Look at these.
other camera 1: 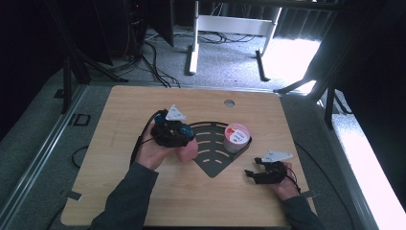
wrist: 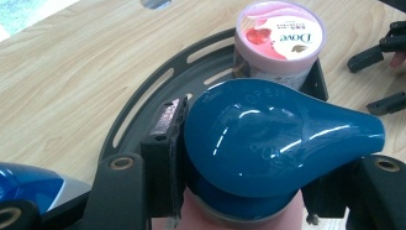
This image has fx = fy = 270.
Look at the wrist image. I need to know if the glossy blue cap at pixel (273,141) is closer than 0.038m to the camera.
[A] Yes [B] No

B

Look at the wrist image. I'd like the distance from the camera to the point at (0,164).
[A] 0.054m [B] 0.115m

B

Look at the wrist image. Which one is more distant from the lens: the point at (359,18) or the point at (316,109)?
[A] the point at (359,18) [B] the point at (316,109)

A

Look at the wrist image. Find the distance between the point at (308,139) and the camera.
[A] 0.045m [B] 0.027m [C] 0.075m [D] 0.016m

C

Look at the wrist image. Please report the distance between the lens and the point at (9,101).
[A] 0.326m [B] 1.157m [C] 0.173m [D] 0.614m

A

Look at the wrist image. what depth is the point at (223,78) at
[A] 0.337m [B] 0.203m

A

